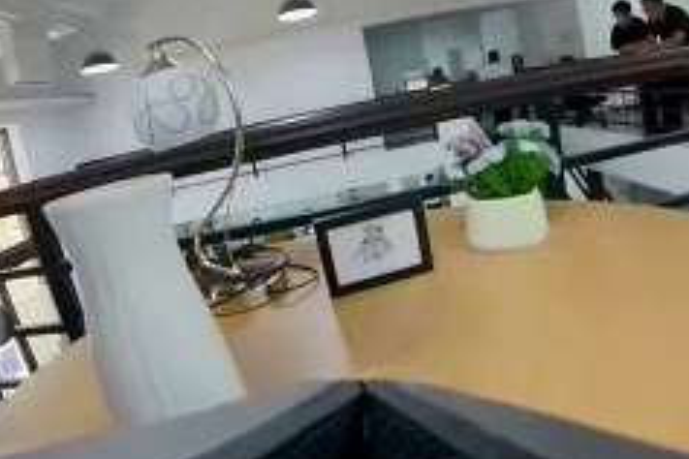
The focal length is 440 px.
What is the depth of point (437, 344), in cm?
42.2
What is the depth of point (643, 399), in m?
0.27
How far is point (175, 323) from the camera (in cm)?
23.7
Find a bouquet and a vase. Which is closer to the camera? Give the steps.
Bouquet: pixel (501, 167), depth ≈ 59.7 cm
Vase: pixel (161, 352), depth ≈ 23.6 cm
Comparison: 23.6 < 59.7
Closer to the camera: vase
